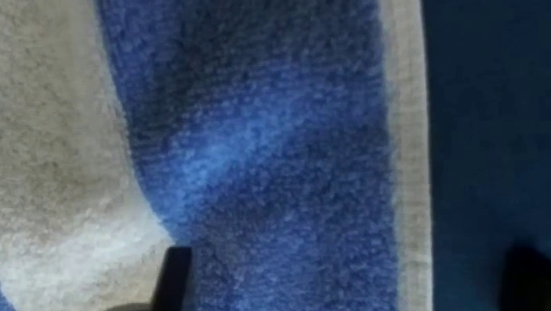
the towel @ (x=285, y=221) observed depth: 16.2 cm.
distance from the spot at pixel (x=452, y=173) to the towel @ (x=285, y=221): 4.6 cm.
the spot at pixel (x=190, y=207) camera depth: 16.5 cm.
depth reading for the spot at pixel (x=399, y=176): 15.2 cm.
